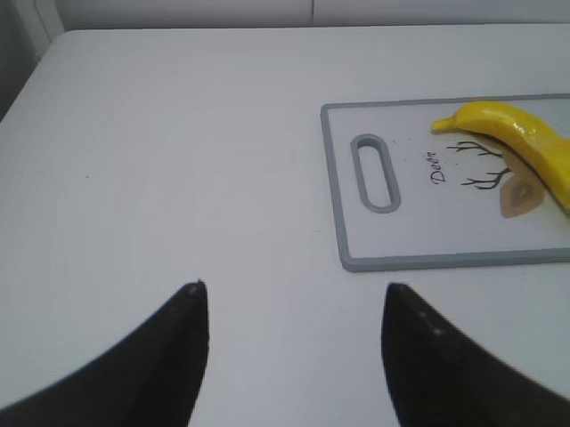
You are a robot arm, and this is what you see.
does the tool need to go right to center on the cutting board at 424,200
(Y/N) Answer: Y
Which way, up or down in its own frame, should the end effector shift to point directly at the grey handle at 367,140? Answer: down
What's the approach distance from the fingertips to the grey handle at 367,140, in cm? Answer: 38.2 cm
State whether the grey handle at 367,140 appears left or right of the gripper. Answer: right
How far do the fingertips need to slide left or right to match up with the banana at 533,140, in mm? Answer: 243 mm right
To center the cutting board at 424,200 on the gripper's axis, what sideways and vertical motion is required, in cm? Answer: 13.2 cm right, 7.9 cm down
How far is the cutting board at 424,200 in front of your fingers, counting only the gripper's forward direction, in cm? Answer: 30.5 cm
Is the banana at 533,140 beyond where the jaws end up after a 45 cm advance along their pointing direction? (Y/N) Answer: N
